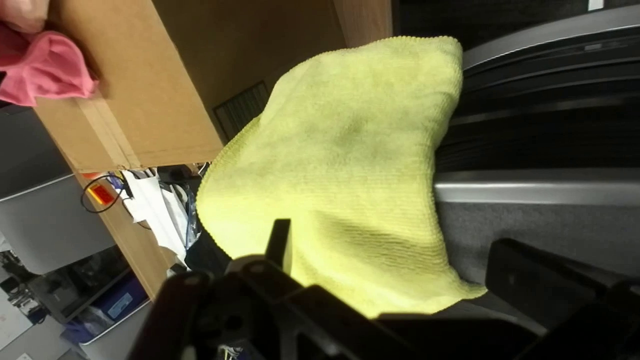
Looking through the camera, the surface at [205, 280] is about 11 centimetres away.
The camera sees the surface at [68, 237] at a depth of 143 centimetres.
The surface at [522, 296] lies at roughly 14 centimetres from the camera.
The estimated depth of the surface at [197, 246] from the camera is 89 centimetres.
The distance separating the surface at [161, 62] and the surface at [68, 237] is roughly 143 centimetres.
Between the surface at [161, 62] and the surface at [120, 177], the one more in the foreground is the surface at [161, 62].
